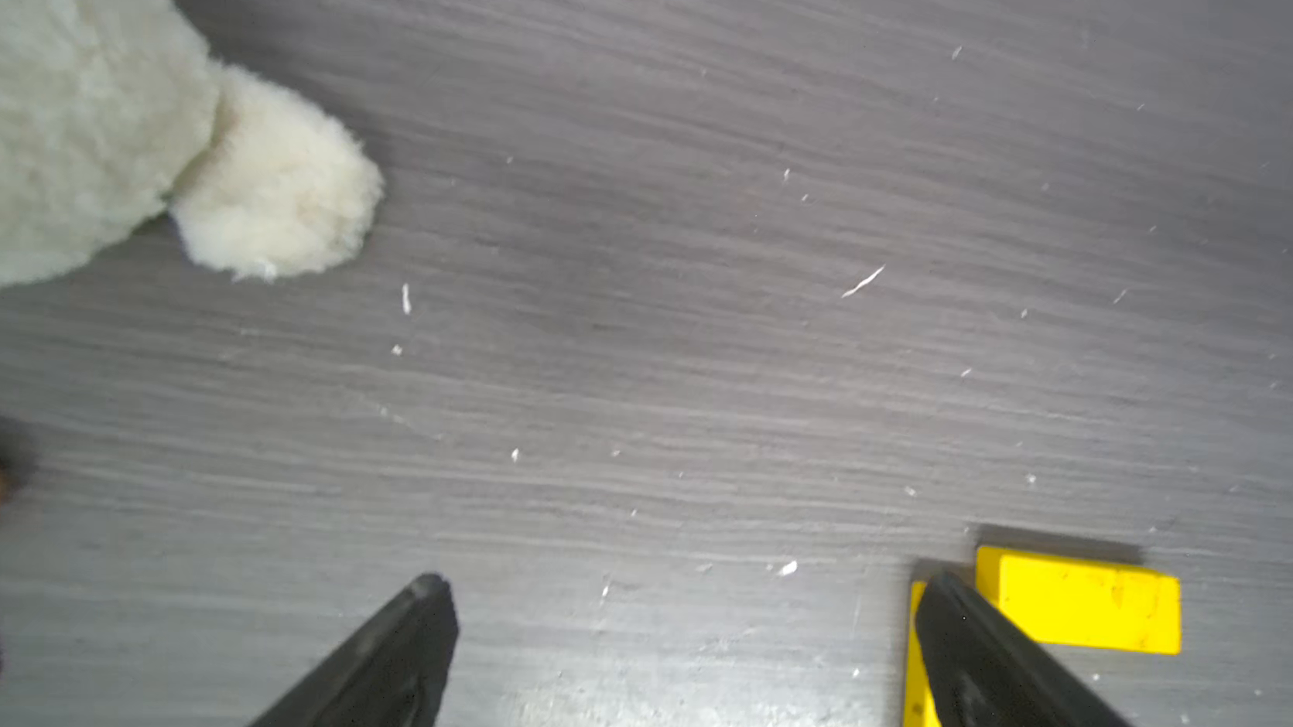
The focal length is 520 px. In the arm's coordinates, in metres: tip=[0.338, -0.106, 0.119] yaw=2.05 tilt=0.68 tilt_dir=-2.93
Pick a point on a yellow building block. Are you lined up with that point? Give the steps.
Yellow building block: at (1089, 604)
Spot straight below the gripper: (614, 509)
Offset right in the picture ≈ 0.194 m
Offset up in the picture ≈ -0.040 m
Picture right, in the arm's axes = (cos(yaw), sin(yaw)) = (cos(2.05), sin(2.05)) = (-0.461, 0.887)
Picture up, in the arm's axes = (-sin(yaw), cos(yaw)) = (-0.887, -0.461)
Move = offset right * picture right + offset up * picture up = 0.194 * (-0.461, 0.887) + (-0.040) * (-0.887, -0.461) = (-0.054, 0.191) m
Target = tip + move = (0.338, -0.106) + (-0.054, 0.191) = (0.284, 0.085) m
Distance to move = sqrt((-0.054)^2 + 0.191^2) = 0.198 m
Lined up (within 0.02 m)? 0.198 >= 0.02, so no
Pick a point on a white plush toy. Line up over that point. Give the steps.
White plush toy: at (87, 124)
Spot straight below the gripper: (614, 509)
Offset right in the picture ≈ -0.136 m
Offset up in the picture ≈ 0.099 m
Picture right, in the arm's axes = (cos(yaw), sin(yaw)) = (cos(2.05), sin(2.05)) = (-0.461, 0.887)
Picture up, in the arm's axes = (-sin(yaw), cos(yaw)) = (-0.887, -0.461)
Move = offset right * picture right + offset up * picture up = -0.136 * (-0.461, 0.887) + 0.099 * (-0.887, -0.461) = (-0.025, -0.166) m
Target = tip + move = (0.338, -0.106) + (-0.025, -0.166) = (0.313, -0.272) m
Distance to move = sqrt((-0.025)^2 + (-0.166)^2) = 0.168 m
Already lined up (within 0.02 m)? 0.168 >= 0.02, so no
